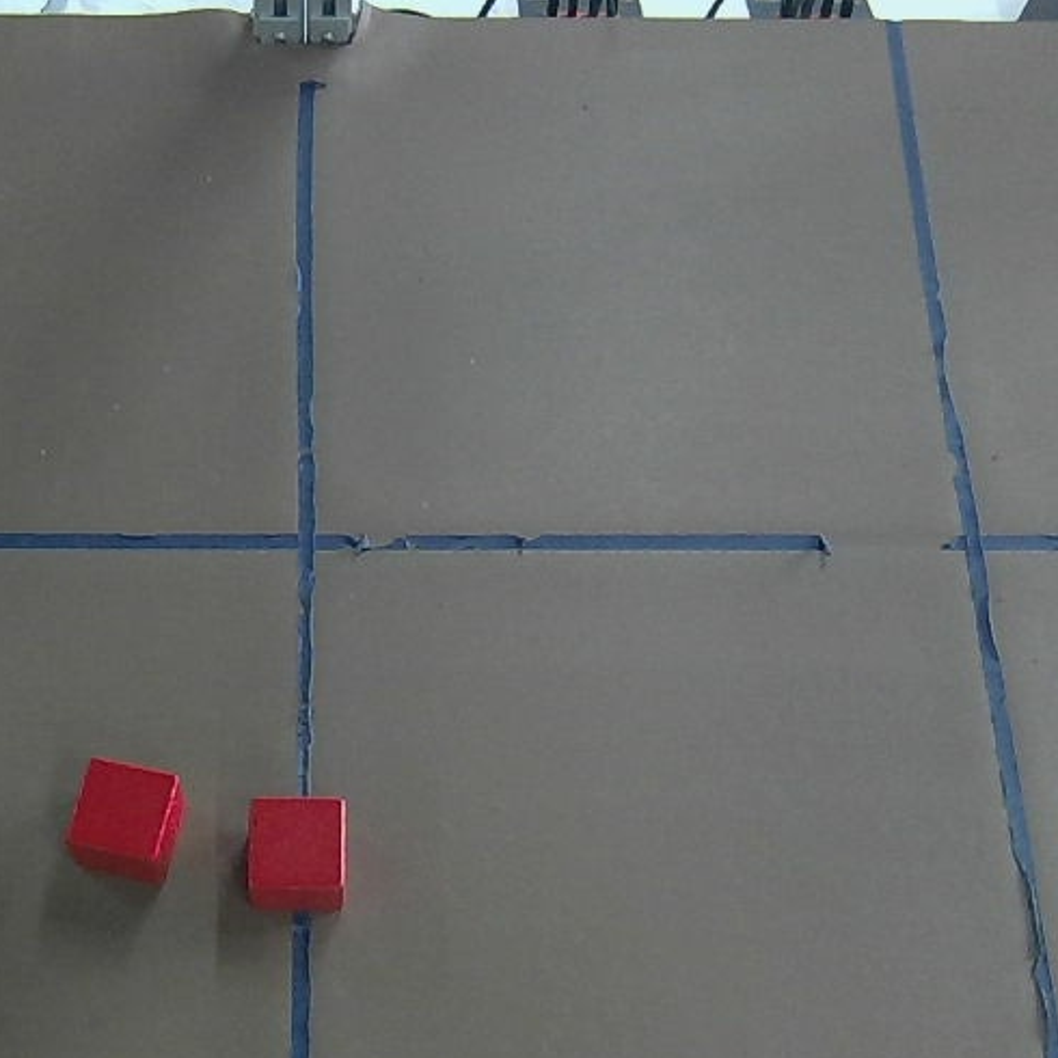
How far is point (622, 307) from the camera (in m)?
0.963
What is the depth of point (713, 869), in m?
0.828
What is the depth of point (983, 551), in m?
0.898
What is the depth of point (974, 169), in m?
0.991
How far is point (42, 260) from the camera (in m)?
0.972
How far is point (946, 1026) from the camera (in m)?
0.797
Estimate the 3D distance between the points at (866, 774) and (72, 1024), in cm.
46.1
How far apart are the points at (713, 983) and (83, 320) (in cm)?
55.2
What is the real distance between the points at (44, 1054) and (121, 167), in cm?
57.3
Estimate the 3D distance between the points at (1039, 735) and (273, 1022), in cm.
46.2
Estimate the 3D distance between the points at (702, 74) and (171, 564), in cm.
50.9
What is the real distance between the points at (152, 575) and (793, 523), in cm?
38.4
